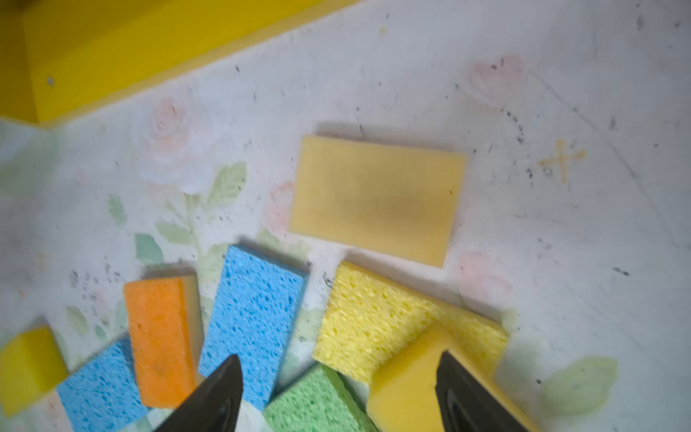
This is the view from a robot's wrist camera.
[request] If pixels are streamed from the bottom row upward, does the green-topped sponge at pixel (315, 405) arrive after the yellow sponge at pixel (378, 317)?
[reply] no
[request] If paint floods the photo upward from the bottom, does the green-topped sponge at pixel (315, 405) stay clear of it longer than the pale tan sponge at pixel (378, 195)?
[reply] no
